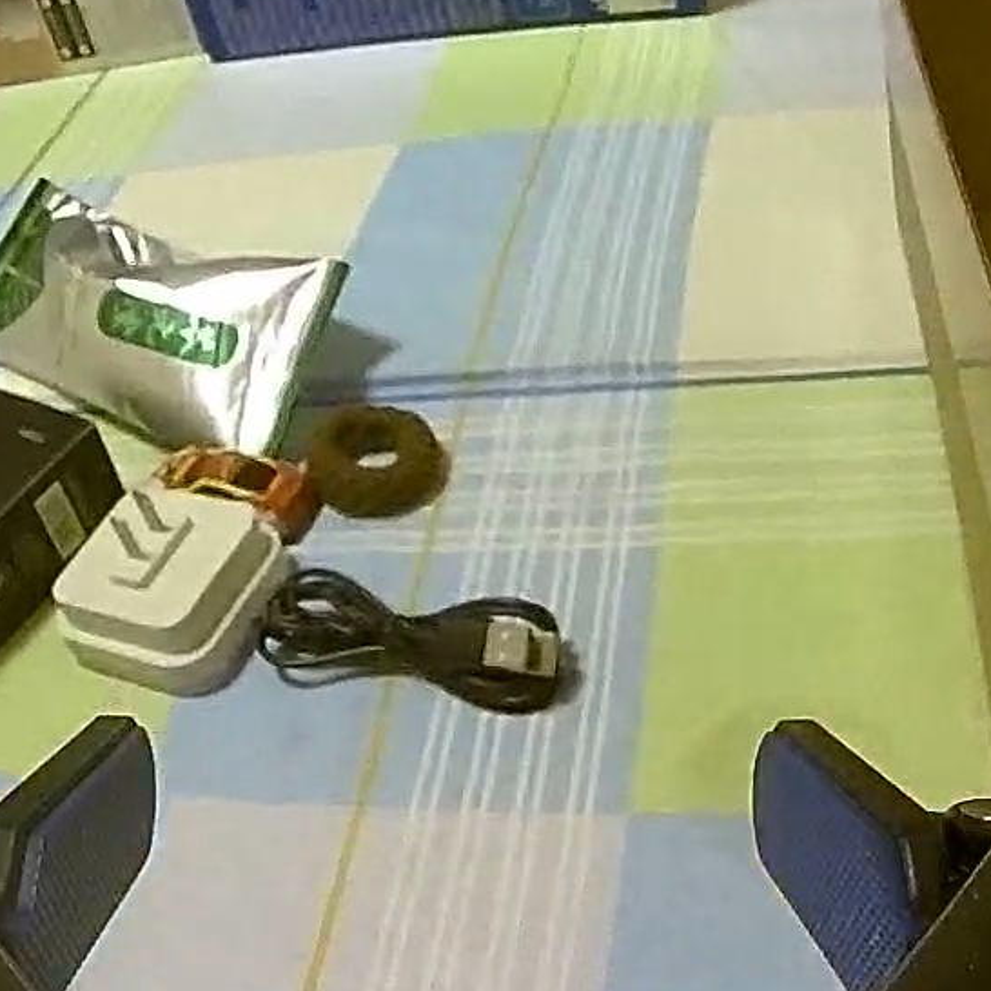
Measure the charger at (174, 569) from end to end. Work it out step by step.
Actual size ≈ 6.5 cm
Endpoints: (121, 676), (211, 496)
Apparent size = √((211 − 121)² + (676 − 496)²) = 201 px
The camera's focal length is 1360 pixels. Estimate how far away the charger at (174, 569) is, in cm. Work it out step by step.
Distance = focal length × actual size ÷ apparent size = 1360 × 6.5 ÷ 201 = 44.0 cm
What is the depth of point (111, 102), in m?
0.734
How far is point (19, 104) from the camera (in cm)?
75.8
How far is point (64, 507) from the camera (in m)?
0.455
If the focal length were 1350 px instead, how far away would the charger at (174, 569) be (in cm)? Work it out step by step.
Distance = focal length × actual size ÷ apparent size = 1350 × 6.5 ÷ 201 = 43.7 cm
